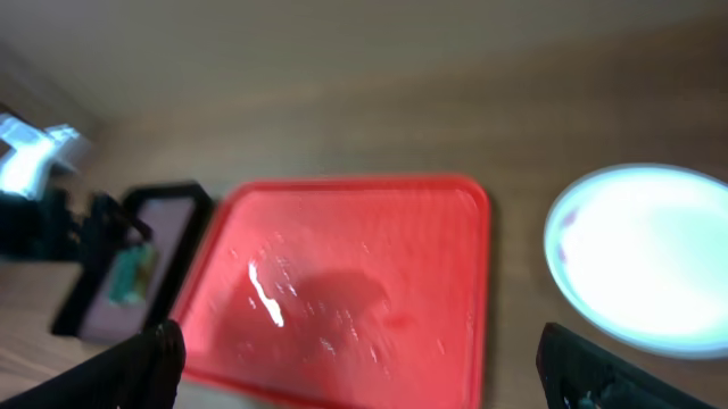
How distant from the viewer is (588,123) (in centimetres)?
47.4

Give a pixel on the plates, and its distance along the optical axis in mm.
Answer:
(648,250), 368 mm

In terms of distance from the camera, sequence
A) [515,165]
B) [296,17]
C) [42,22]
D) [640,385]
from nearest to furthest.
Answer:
1. [640,385]
2. [515,165]
3. [296,17]
4. [42,22]

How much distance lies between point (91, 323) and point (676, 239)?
2.528 ft

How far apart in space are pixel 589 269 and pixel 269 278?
15.06 inches

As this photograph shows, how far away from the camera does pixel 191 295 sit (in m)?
0.53

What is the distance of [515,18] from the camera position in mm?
550

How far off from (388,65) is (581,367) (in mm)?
647

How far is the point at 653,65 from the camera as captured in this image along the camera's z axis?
489 mm

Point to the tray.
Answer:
(354, 283)

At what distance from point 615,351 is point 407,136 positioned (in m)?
0.37

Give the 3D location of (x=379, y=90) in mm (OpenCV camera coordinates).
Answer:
(33, -197, 643)

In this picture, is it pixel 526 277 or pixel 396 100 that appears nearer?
pixel 526 277

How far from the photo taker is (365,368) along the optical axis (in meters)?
0.40

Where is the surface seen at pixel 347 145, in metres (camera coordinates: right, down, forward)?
(-0.021, -0.092, 0.595)

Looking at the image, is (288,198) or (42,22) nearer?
(288,198)

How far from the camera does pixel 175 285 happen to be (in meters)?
0.54

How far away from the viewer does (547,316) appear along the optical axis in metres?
0.37

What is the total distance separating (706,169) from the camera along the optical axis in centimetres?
39.6
